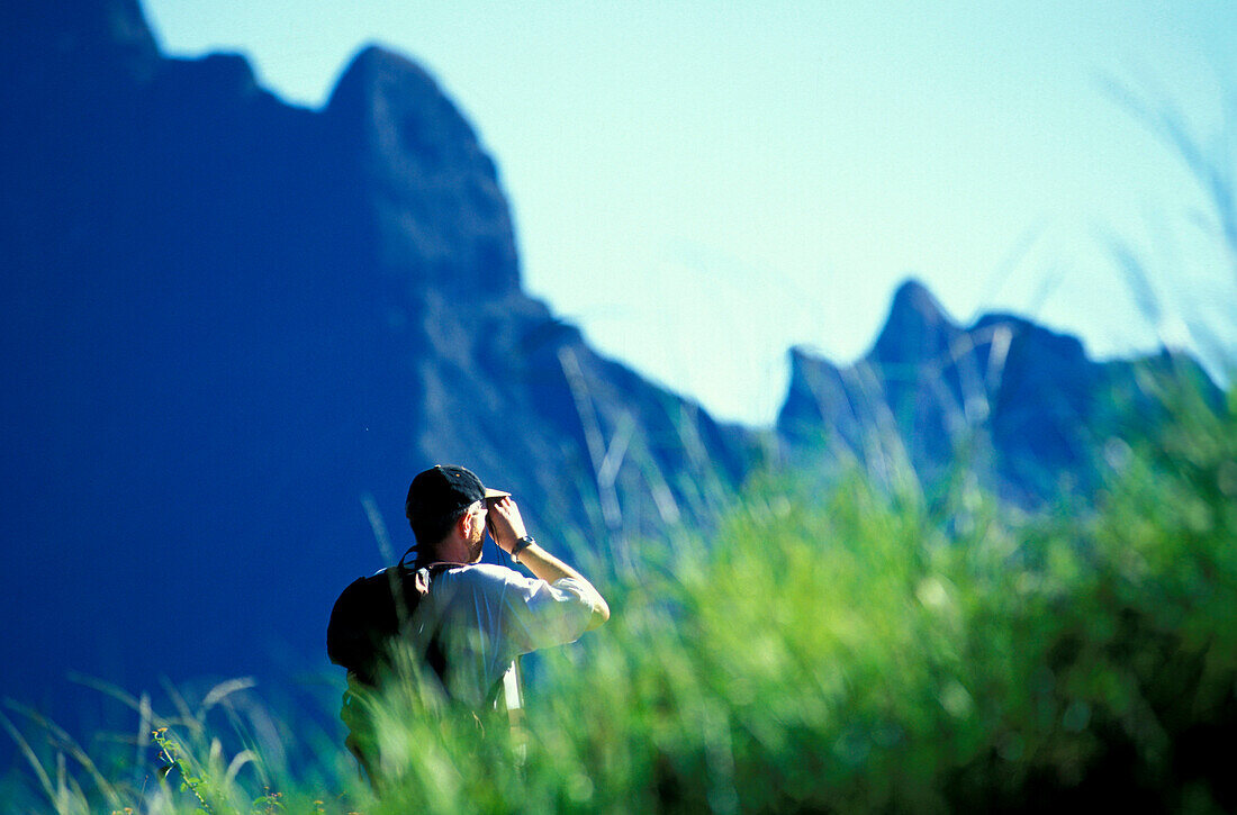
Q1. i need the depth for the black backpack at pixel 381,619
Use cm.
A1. 254

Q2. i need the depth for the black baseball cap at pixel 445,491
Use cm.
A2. 284

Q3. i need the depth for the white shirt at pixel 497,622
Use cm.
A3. 267

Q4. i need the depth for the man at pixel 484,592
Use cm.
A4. 268

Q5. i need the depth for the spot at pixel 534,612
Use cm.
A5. 263

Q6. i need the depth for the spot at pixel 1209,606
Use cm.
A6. 143

